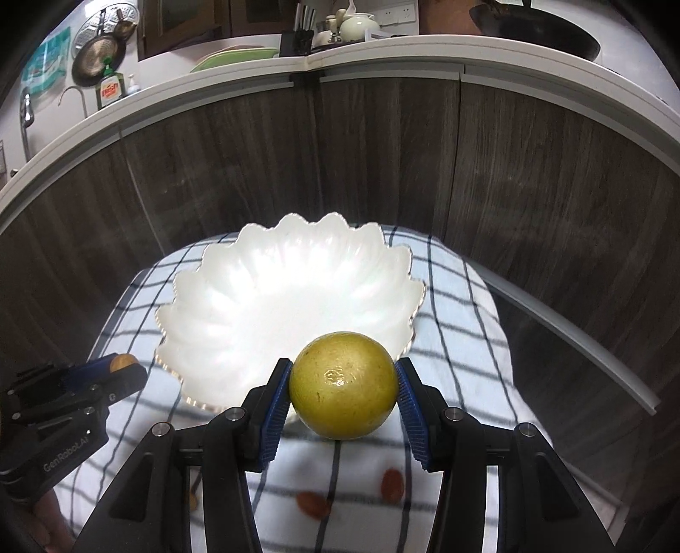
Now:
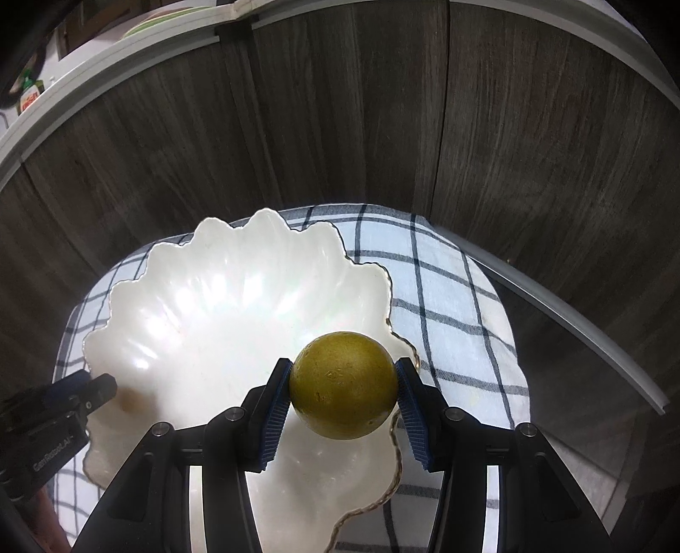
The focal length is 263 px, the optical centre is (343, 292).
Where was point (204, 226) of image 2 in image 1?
[287, 217]
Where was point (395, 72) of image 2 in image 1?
[424, 131]
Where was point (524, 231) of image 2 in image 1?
[511, 248]
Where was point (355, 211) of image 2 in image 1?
[388, 229]
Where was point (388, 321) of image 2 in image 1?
[408, 273]
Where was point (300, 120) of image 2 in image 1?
[351, 159]
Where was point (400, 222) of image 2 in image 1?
[420, 239]
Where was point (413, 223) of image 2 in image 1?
[430, 240]
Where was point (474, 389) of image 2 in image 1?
[465, 336]
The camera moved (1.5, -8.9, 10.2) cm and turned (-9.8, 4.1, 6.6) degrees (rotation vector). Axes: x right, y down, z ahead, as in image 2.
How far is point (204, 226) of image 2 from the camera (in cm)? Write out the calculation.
Match in image 1: (287, 217)
Lens distortion: too large to triangulate
Depth by eye ≈ 22.1 cm
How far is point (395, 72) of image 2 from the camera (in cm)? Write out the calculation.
Match in image 1: (424, 131)
Lens distortion: too large to triangulate
Depth by eye ≈ 22.0 cm
